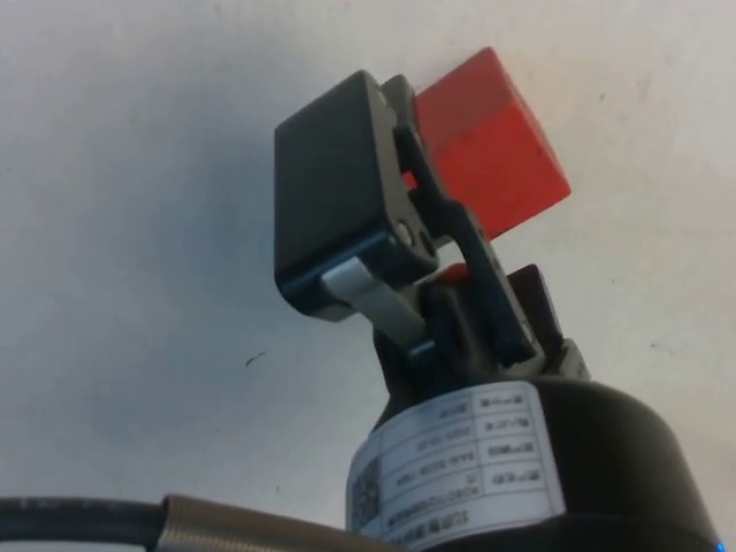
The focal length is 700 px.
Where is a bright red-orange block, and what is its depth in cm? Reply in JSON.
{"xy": [497, 163], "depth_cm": 26.0}
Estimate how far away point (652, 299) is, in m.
0.377
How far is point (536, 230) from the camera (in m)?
0.344
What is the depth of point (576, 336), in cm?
39.3
